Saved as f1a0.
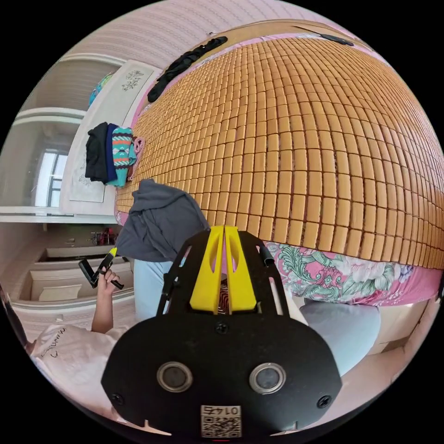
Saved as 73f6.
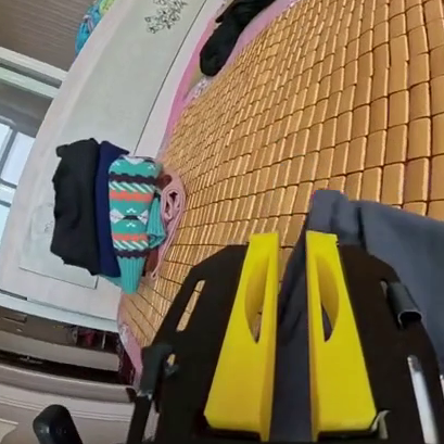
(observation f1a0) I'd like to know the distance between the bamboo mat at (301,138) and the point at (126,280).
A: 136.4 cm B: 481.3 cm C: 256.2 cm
C

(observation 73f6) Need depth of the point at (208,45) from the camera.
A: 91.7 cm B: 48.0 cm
A

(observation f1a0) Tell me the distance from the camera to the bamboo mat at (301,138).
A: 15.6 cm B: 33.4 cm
A

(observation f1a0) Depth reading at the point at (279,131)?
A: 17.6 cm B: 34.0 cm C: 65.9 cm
A

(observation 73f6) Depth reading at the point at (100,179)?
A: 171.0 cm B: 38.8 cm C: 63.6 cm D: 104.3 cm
C

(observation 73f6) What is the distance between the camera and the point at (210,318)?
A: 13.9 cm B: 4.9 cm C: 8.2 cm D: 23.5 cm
C

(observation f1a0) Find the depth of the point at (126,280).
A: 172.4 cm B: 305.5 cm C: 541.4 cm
A

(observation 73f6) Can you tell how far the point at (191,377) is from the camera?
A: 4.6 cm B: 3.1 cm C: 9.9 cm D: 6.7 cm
D

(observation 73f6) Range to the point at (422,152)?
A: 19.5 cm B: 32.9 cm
A

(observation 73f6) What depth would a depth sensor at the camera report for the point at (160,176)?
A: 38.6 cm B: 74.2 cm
B

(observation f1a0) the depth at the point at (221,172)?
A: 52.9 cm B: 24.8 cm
B

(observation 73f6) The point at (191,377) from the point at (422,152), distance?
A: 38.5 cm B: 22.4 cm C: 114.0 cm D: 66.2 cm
B

